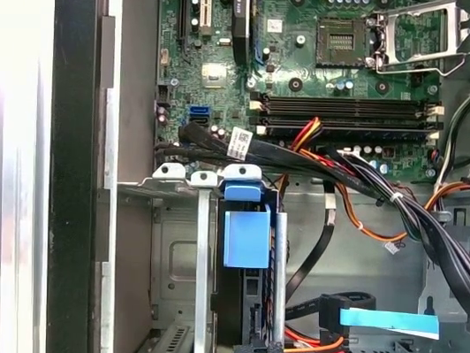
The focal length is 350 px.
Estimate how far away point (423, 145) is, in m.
0.301
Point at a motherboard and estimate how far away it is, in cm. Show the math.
Pixel: (261, 66)
Edges: (157, 90), (438, 90)
Span in the image = 438 − 157 = 281 px
True span ≈ 24.2 cm
Distance = focal length × true span / span in the image = 350 × 24.2 / 281 = 30.1 cm
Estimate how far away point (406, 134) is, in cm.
28.4
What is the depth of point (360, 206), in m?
0.317
